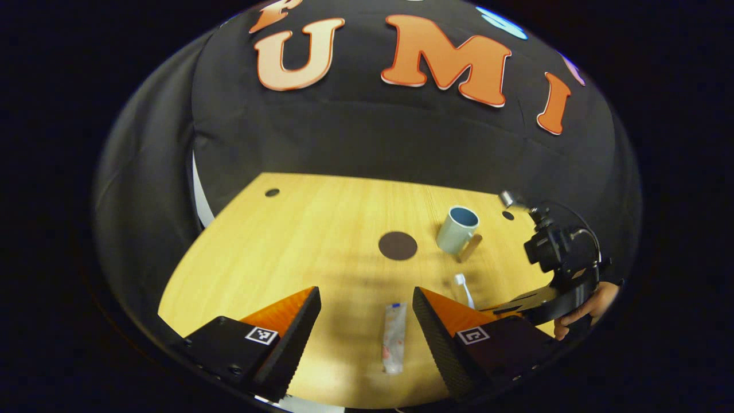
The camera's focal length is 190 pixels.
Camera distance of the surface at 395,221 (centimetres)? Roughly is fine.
Somewhere near 42 centimetres.

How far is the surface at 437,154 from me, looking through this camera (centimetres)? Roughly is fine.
Somewhere near 47 centimetres.

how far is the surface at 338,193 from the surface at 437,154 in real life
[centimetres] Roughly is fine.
It's about 31 centimetres.

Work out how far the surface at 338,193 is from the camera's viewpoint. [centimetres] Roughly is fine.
50 centimetres.

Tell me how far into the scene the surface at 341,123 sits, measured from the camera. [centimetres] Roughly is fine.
44 centimetres or so.

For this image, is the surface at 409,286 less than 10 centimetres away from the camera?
Nope

